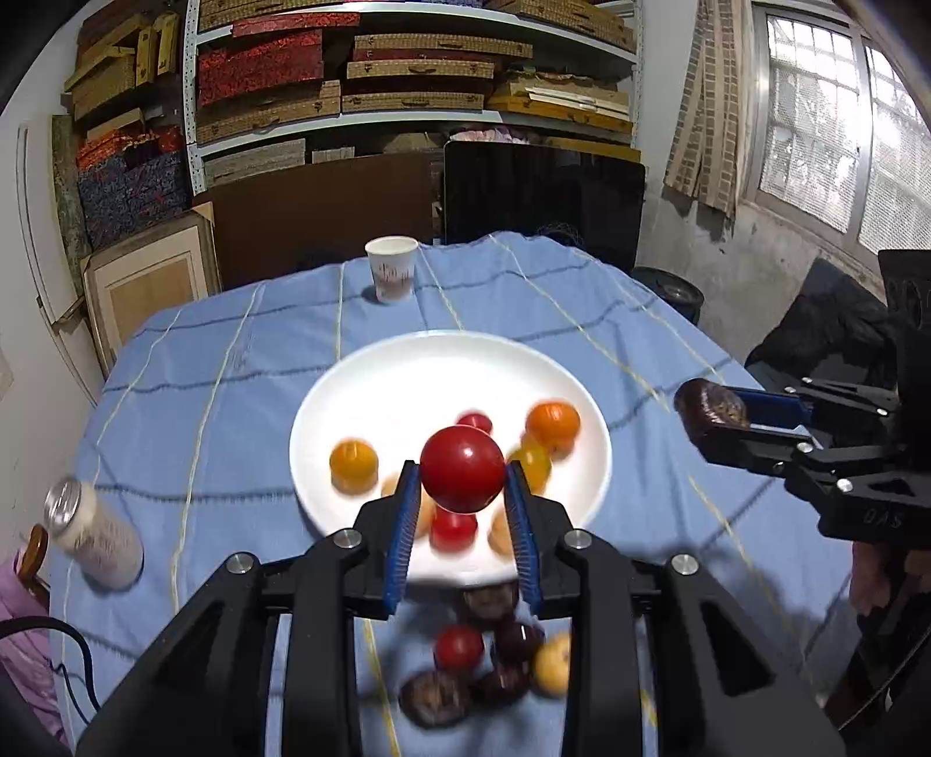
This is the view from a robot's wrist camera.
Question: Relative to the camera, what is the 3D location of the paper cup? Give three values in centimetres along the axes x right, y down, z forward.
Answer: (-9.2, -17.0, 43.9)

